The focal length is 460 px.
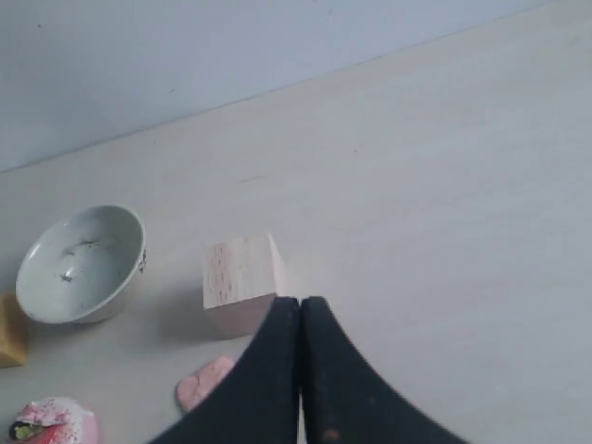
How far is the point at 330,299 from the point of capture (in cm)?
42.5

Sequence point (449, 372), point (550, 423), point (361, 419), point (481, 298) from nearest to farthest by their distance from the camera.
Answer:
point (361, 419) < point (550, 423) < point (449, 372) < point (481, 298)

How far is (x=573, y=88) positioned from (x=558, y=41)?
8.3cm

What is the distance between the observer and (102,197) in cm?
57.0

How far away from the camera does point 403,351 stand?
1.262 feet

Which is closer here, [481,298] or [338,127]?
[481,298]

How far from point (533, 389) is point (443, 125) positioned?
11.17 inches

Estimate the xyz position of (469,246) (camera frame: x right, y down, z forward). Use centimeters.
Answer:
(15.8, 2.2, 42.6)

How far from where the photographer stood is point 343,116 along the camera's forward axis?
22.02 inches

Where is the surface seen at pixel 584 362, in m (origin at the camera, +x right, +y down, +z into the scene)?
(0.214, 0.104, 0.352)

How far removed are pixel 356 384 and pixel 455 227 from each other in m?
0.387

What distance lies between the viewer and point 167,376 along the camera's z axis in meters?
0.416

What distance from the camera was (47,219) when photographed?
0.568 m

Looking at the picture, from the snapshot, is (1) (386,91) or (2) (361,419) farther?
(1) (386,91)

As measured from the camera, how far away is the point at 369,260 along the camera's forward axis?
1.441ft

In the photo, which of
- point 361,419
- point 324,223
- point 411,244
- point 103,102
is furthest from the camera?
point 103,102

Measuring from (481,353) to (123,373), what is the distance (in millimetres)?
308

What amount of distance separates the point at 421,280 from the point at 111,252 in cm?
31.8

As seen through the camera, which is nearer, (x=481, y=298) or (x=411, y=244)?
(x=481, y=298)

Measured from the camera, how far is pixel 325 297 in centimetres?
42.8

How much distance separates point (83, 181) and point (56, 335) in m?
0.209

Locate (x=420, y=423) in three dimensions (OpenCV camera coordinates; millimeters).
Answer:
(18, 29, 68)

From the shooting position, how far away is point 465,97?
533 mm
